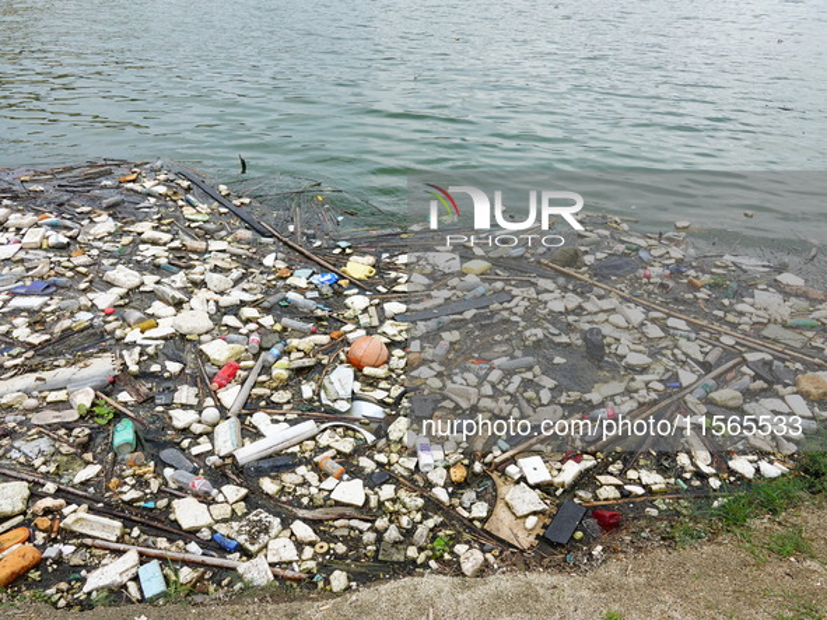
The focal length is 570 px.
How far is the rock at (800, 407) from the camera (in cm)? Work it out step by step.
Edges: (789, 394), (807, 418)
Physical span ≈ 20.0 cm
Span in pixels = √((807 - 789)² + (418 - 394)²) = 30 px
Depth = focal length · physical span / span in pixels = 570 · 20.0 / 30 = 380.0 cm
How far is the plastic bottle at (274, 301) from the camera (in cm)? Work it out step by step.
Edges: (260, 307), (286, 293)
Physical span ≈ 24.7 cm
Span in pixels = √((286 - 260)² + (307 - 293)²) = 30 px
Depth = focal length · physical span / span in pixels = 570 · 24.7 / 30 = 469.3 cm
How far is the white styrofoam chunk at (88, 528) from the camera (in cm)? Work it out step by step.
Edges: (64, 519), (122, 533)
Physical span ≈ 30.8 cm
Span in pixels = √((122 - 64)² + (533 - 519)²) = 60 px
Depth = focal length · physical span / span in pixels = 570 · 30.8 / 60 = 292.6 cm
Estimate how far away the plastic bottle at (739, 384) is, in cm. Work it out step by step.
Edges: (730, 388), (749, 376)
Physical span ≈ 16.3 cm
Span in pixels = √((749 - 730)² + (388 - 376)²) = 22 px
Depth = focal length · physical span / span in pixels = 570 · 16.3 / 22 = 422.3 cm
